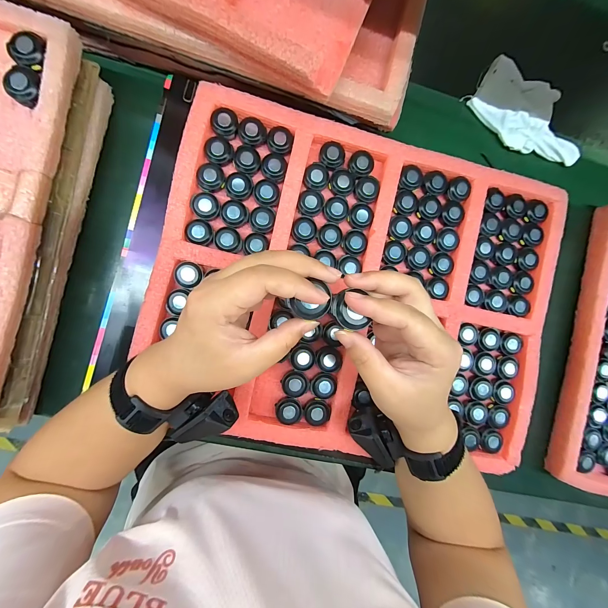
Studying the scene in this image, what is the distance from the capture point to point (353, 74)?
291 mm

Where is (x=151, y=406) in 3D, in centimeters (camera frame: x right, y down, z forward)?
(-11.4, 7.7, 20.2)

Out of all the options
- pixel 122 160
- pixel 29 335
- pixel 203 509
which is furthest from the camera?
pixel 122 160

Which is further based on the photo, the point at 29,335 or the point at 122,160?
the point at 122,160

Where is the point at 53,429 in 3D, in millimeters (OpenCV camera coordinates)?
(-221, 111, 237)

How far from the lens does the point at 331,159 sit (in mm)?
307

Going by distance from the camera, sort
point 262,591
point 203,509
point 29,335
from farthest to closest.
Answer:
point 29,335 > point 203,509 > point 262,591

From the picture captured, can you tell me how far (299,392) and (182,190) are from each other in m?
0.251

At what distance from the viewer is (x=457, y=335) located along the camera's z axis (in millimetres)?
318

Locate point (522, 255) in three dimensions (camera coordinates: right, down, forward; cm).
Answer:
(27.6, -6.1, 33.9)

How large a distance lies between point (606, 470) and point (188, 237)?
610 mm

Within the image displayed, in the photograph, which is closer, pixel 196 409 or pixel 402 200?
pixel 196 409

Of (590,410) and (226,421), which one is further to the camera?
(590,410)

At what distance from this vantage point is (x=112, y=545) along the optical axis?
205 mm

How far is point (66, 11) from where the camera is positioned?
26.2 centimetres

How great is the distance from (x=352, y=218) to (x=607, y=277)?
352 mm

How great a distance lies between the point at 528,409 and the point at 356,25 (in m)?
0.459

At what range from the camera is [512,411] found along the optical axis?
330 millimetres

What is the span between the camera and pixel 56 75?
0.238m

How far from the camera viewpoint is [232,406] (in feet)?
0.785

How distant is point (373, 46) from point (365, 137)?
95mm

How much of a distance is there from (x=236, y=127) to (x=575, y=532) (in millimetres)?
2035

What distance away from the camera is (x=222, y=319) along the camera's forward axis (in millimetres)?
156
